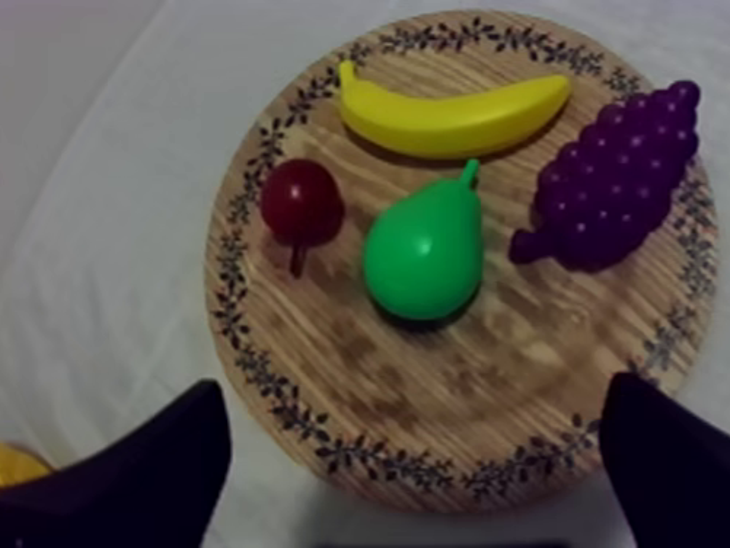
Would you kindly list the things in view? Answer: I can see a round wooden board with a leafy border, a yellow banana, a green pear, a bunch of purple grapes, a small red fruit, two dark gripper fingers, a white cloth and part of a yellow object at the edge.
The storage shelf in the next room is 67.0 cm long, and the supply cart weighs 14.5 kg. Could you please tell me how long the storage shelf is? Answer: 67.0 cm
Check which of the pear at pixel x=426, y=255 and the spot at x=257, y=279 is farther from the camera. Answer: The spot at x=257, y=279 is farther.
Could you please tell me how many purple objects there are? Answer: There is one purple object.
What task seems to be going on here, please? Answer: Picking or placing toy fruit
